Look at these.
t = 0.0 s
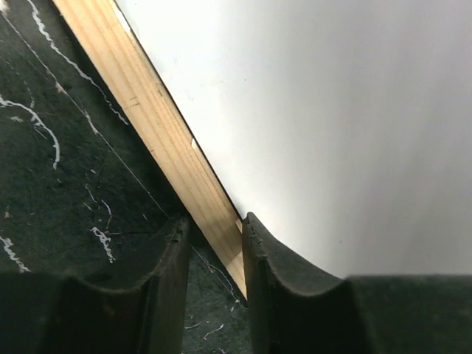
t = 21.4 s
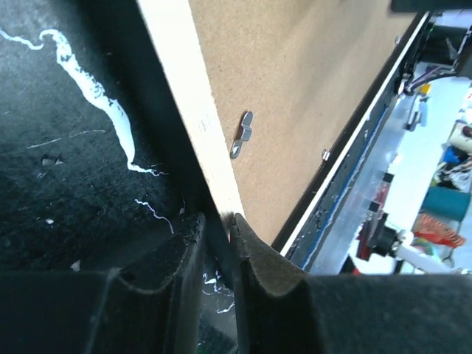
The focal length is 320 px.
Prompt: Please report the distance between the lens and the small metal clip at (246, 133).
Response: About 152 mm.

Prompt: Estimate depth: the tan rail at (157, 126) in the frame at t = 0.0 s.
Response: About 123 mm.

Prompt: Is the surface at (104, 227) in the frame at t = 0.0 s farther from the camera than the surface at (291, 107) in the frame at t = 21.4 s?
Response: No.

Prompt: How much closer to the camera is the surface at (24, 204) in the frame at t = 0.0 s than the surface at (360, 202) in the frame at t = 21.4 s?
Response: 583 mm.

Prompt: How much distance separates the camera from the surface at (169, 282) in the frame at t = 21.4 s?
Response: About 67 mm.

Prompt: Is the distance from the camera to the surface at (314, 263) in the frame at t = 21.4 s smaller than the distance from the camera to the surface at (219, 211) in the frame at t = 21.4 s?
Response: No.

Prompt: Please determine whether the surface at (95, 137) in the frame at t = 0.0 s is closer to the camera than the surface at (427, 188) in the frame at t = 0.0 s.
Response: Yes.

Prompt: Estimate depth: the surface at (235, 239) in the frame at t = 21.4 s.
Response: About 108 mm.

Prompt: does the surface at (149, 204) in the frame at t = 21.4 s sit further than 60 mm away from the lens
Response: Yes.

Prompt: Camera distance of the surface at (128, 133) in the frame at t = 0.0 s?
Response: About 130 mm.

